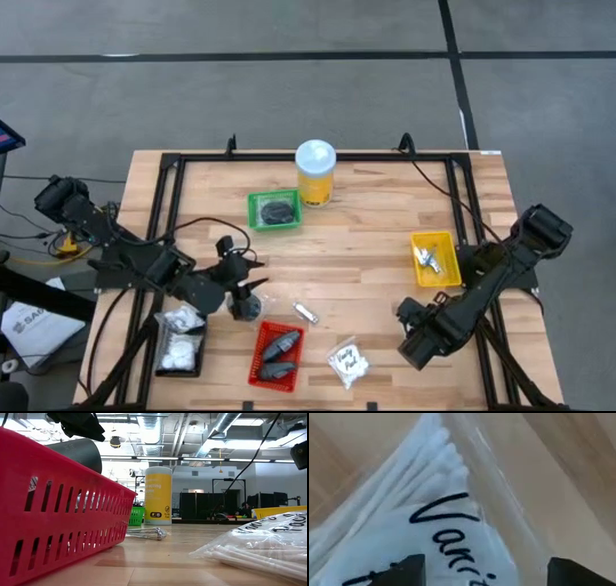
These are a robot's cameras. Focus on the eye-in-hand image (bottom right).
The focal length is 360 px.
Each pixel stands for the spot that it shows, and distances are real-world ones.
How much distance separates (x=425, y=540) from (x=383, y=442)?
0.036 metres

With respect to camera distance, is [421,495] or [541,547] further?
[541,547]

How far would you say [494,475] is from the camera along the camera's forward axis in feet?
0.409

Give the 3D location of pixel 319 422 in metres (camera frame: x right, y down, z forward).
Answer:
(-0.045, -0.024, 0.113)

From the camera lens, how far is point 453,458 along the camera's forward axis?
0.105 metres

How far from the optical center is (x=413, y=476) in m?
0.105

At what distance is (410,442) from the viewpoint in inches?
4.15

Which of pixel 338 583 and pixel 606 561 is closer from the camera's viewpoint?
pixel 338 583

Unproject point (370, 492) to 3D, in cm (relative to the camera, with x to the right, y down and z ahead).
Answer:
(-2.7, -0.2, 10.6)

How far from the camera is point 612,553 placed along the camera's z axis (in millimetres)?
139

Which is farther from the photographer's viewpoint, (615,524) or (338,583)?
(615,524)

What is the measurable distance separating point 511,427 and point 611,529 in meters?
0.054

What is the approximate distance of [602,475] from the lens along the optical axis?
0.422 feet

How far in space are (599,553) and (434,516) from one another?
0.070 m

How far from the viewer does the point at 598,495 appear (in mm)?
131

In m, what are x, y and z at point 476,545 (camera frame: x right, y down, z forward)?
(0.004, 0.014, 0.108)

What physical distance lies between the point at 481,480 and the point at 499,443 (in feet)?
0.045

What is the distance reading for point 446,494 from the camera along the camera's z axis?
105mm

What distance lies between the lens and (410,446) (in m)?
0.105
